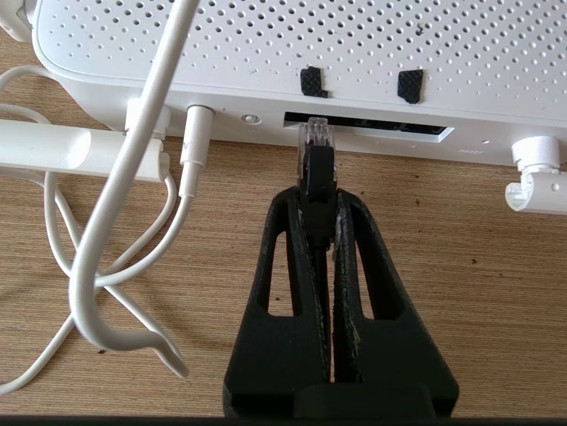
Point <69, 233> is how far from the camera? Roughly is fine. I'd say 13 centimeters.
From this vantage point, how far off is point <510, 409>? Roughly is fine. About 13 centimeters.
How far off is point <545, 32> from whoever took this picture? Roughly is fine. About 12 centimeters.
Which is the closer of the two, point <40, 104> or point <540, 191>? I'd say point <540, 191>.
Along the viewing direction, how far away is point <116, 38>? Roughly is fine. Around 12 centimeters.
